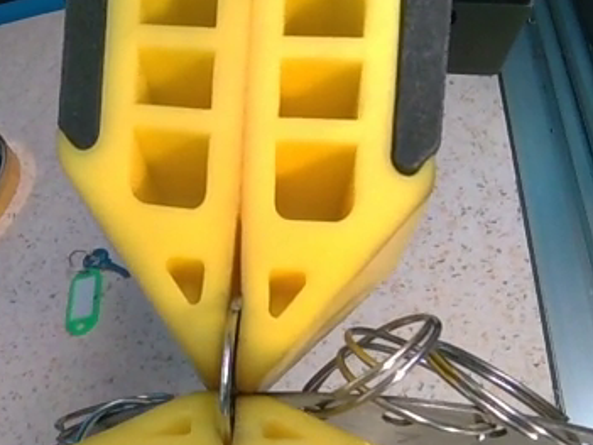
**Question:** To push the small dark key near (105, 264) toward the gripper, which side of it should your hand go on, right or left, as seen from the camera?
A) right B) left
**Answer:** B

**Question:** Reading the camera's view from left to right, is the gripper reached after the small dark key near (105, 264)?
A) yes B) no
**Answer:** A

